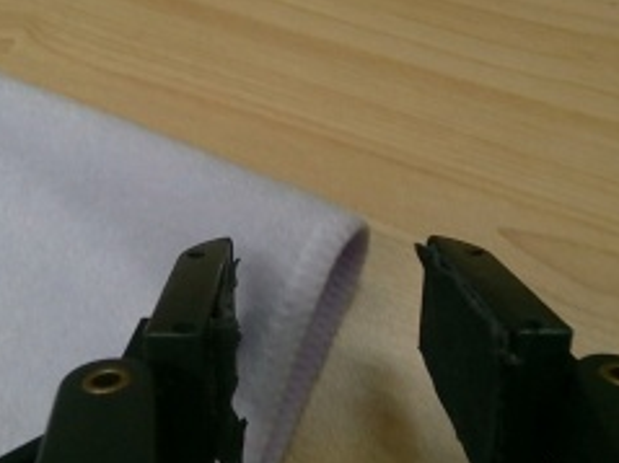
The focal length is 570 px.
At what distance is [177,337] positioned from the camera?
6.8 cm

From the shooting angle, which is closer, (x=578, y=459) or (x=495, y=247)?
(x=578, y=459)

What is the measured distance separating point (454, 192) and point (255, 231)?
64 mm

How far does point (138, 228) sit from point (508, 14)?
14.1 centimetres

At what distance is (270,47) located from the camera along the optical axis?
17.6 centimetres

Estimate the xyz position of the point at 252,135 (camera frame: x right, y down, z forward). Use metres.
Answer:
(-0.016, -0.027, 0.159)

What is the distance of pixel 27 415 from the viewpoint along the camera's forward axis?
0.098m

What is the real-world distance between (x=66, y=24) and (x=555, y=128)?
15.3cm

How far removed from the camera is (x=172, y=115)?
0.528 ft

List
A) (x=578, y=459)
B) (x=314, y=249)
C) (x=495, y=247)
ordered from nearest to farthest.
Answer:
(x=578, y=459)
(x=314, y=249)
(x=495, y=247)

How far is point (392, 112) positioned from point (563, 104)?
51mm

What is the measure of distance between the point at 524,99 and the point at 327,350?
9.8cm

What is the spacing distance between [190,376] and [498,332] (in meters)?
0.039

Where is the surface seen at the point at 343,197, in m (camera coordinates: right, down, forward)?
(0.009, -0.009, 0.151)

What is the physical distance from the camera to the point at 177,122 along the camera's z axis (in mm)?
160

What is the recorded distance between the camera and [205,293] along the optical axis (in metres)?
0.078

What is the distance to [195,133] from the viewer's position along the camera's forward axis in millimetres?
158

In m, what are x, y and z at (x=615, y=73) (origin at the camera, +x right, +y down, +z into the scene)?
(0.094, -0.049, 0.178)

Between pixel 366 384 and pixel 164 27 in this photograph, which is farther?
pixel 164 27

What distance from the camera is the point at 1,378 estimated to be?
103mm

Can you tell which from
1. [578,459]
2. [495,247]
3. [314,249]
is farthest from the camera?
[495,247]

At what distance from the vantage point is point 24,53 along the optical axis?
0.557 ft
